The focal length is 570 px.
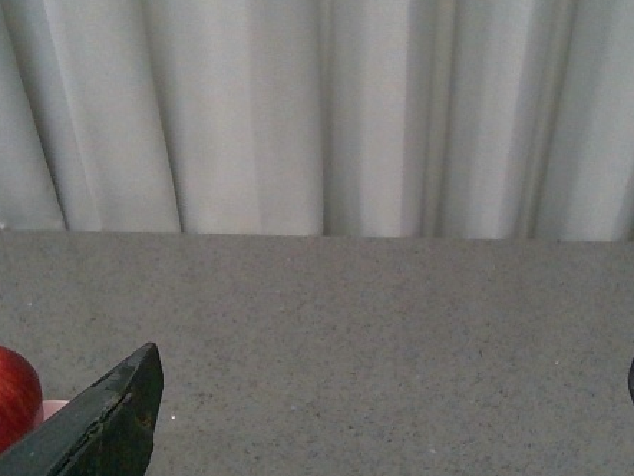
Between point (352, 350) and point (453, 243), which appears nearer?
point (352, 350)

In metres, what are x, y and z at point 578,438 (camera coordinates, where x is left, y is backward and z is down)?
(-0.201, -0.430, 0.153)

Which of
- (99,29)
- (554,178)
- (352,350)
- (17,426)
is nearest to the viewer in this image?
(17,426)

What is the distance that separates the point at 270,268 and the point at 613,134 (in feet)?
1.35

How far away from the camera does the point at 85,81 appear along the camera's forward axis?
590mm

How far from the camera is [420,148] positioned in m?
0.66

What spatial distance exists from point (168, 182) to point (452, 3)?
376 mm

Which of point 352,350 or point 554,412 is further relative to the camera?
point 352,350

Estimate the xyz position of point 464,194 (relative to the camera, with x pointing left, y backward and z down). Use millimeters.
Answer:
(-181, -694, -54)

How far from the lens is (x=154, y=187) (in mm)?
674

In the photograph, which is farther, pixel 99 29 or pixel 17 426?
pixel 99 29

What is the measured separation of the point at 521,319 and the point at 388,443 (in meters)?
0.20

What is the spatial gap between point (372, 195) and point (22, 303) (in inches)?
15.62

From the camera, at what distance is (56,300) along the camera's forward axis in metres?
0.60

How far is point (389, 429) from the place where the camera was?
0.44 metres

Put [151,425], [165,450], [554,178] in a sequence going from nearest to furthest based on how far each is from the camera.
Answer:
[151,425], [165,450], [554,178]

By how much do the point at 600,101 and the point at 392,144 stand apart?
23.3cm

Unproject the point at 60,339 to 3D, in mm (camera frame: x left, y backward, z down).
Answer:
(241, -547, 95)

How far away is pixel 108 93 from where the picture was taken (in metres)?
0.60

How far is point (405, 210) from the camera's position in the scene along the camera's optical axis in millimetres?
687

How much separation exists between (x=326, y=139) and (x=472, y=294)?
241 mm

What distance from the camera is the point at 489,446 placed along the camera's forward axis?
1.399 feet

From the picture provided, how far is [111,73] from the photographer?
23.15 inches
